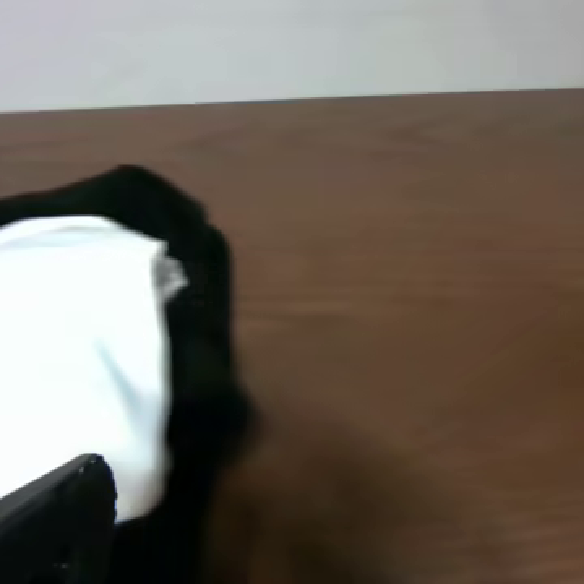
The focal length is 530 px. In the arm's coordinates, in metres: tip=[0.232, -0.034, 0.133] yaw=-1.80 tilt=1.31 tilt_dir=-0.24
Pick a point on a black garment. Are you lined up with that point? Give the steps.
Black garment: at (158, 545)
Spot straight below the gripper: below the image
Offset right in the image ~ -0.069 m
Offset up in the image ~ 0.037 m
Image right, in the arm's axes = (cos(yaw), sin(yaw)) = (cos(-1.80), sin(-1.80)) = (-0.227, -0.974)
Image up, in the arm's axes = (-sin(yaw), cos(yaw)) = (0.974, -0.227)
Move = offset right * image right + offset up * image up = -0.069 * (-0.227, -0.974) + 0.037 * (0.974, -0.227) = (0.052, 0.059) m
New position = tip + move = (0.232, -0.034) + (0.052, 0.059) = (0.284, 0.025) m
Distance to move = sqrt(0.052**2 + 0.059**2) = 0.079 m
Lined up (within 0.02 m)? 0.079 >= 0.02, so no
